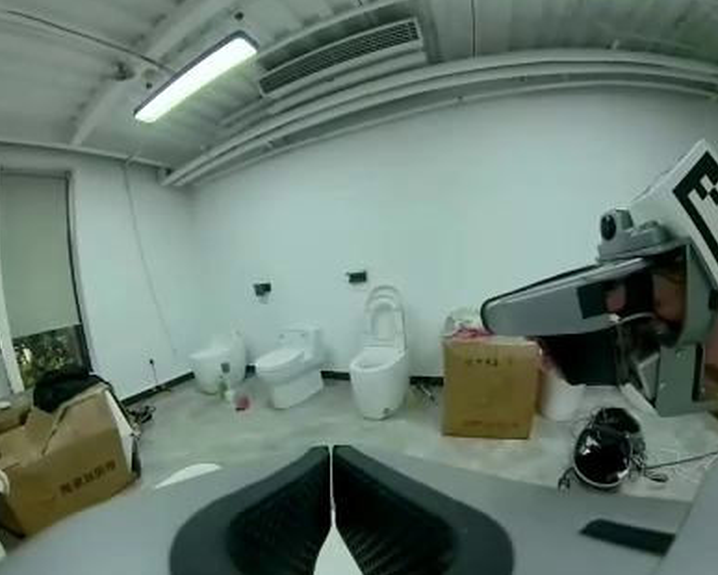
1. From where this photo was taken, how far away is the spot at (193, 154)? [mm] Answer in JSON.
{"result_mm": 2930}
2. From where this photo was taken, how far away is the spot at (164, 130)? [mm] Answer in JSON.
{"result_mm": 2304}
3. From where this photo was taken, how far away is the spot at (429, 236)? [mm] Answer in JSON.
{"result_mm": 2340}
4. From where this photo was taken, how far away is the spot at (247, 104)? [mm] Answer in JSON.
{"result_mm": 2298}
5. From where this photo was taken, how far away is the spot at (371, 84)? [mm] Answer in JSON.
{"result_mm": 1890}
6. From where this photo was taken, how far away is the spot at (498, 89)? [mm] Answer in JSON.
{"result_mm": 1950}
